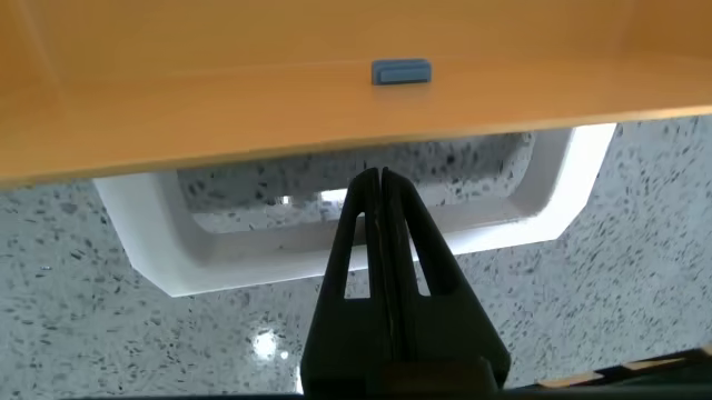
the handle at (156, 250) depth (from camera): 11.0 cm
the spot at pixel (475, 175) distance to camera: 15.3 cm
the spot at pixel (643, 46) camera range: 11.5 cm
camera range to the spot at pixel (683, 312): 24.2 cm
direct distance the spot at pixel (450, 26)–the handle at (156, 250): 11.5 cm
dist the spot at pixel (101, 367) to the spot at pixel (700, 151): 30.1 cm
